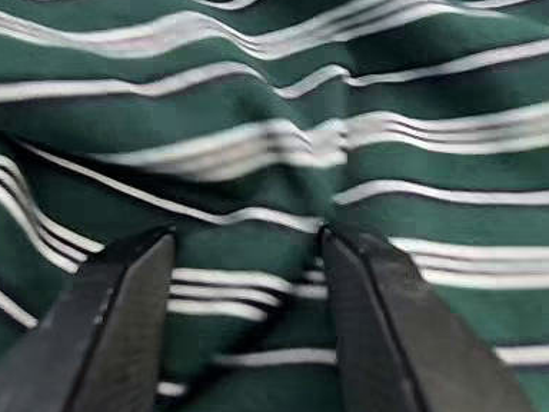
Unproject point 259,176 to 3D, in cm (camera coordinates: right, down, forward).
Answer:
(-0.3, -0.7, 9.9)

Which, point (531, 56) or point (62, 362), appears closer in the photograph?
point (62, 362)

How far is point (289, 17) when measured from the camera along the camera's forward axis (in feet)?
0.371

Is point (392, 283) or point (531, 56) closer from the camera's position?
point (392, 283)

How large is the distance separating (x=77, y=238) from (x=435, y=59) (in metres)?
0.094

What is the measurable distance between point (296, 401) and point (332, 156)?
5.2 centimetres

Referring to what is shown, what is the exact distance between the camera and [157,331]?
83 mm

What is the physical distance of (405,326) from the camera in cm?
6.4

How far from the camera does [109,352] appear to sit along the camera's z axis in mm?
63

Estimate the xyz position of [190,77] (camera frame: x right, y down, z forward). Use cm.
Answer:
(-1.9, -3.0, 9.8)

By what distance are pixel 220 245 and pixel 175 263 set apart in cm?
1.1

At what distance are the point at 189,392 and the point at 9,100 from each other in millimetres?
70

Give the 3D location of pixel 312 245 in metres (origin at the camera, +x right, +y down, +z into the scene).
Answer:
(0.008, 0.009, 0.098)

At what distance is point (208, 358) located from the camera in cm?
9.1

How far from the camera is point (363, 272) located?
74mm

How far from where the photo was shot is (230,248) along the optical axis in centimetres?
9.5

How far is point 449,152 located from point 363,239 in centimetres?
3.6

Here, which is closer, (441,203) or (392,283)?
(392,283)

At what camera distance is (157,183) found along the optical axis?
99mm

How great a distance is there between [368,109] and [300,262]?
4.1 cm

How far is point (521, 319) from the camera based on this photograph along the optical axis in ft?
0.304
